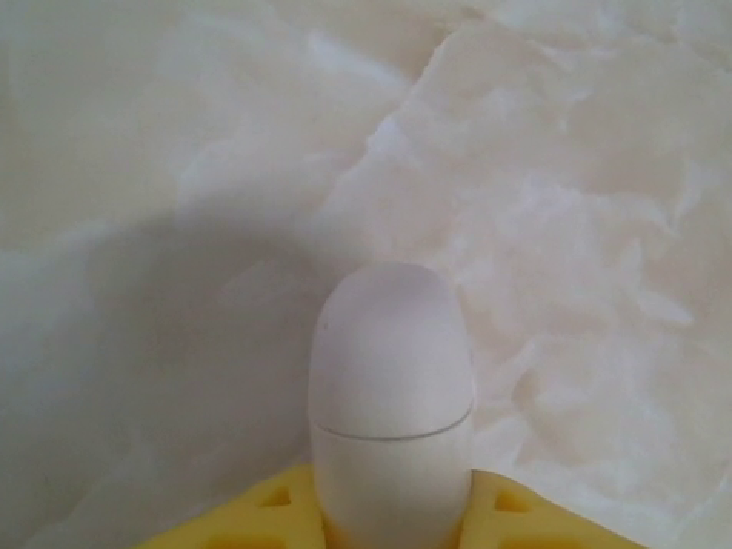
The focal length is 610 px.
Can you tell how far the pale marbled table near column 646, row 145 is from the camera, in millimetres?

161 millimetres, roughly.

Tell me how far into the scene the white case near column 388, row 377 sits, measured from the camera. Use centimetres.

Roughly 7.0 centimetres.

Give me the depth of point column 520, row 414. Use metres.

0.125 metres, roughly.

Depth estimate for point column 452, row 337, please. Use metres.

About 0.075 metres from the camera.

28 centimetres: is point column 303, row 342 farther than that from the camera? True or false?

false

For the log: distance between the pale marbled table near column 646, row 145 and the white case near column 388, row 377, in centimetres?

The distance is about 12.6 centimetres.

